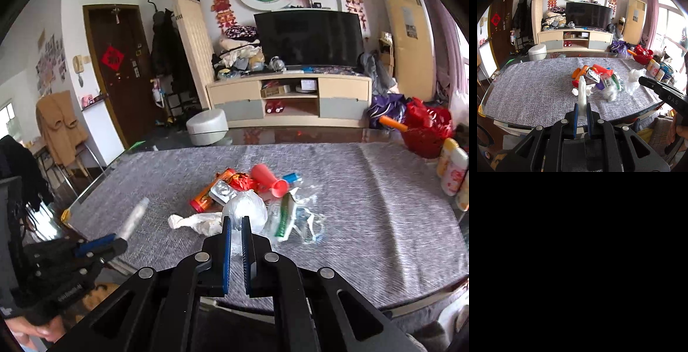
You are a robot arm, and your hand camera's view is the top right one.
[request] Depth to the grey table cloth near (532, 90), please.
(a) 271 mm (b) 166 mm (c) 443 mm
[reply] a
[request] Could you check which is nearer to the camera, the TV cabinet near (575, 39) or the red basket near (642, 54)?
(a) the red basket (b) the TV cabinet
[reply] a
[request] Please tell me whether the spot at pixel (569, 48) or the white stool near (537, 51) is farther from the camera.
(a) the white stool near (537, 51) (b) the spot at pixel (569, 48)
[reply] b
[request] Depth to the spot at pixel (537, 143), please.
(a) 94 mm (b) 194 mm (c) 399 mm (d) 46 mm
[reply] d
[request] Need depth of the spot at pixel (596, 44) from the camera.
(a) 673 mm (b) 3207 mm (c) 1469 mm (d) 7002 mm
[reply] c
